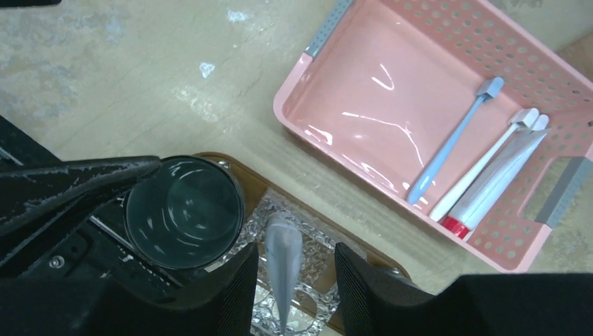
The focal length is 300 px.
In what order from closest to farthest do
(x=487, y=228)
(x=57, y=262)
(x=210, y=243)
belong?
(x=210, y=243) → (x=57, y=262) → (x=487, y=228)

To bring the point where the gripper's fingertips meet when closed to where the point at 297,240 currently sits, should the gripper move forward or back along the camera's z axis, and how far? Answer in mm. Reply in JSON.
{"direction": "forward", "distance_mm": 39}

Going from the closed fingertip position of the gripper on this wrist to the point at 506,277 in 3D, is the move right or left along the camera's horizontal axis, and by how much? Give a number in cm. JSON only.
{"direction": "right", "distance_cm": 2.6}

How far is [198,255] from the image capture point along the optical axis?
25.4 centimetres

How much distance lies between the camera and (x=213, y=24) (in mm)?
346

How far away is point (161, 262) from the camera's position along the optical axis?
23.2cm

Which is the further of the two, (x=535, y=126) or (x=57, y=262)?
(x=535, y=126)

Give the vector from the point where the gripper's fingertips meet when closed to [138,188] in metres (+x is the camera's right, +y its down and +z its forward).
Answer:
(-0.124, -0.023, 0.087)

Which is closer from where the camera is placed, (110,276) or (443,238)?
(110,276)

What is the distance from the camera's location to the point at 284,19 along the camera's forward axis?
0.353 meters

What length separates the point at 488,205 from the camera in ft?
1.126

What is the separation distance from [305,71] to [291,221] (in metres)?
0.137

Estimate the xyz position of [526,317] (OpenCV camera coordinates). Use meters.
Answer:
(0.023, 0.015, 0.031)

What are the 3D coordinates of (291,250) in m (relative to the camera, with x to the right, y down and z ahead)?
(-0.006, 0.045, 0.175)

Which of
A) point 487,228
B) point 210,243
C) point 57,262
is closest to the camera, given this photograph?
point 210,243

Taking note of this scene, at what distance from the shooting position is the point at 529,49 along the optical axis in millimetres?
301

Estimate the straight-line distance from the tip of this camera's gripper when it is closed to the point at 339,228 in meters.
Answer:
0.204

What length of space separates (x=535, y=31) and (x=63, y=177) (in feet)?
1.661

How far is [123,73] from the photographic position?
0.337 m

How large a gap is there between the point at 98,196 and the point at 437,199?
1.159ft

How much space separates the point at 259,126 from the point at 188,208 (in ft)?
0.393

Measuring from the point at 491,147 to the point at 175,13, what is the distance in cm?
40.9

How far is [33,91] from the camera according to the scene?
1.075 ft

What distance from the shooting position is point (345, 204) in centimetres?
36.2

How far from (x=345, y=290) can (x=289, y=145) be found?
0.254 metres

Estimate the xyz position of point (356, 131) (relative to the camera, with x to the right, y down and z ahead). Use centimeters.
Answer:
(6.5, -4.7, 36.0)

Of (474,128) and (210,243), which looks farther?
(474,128)
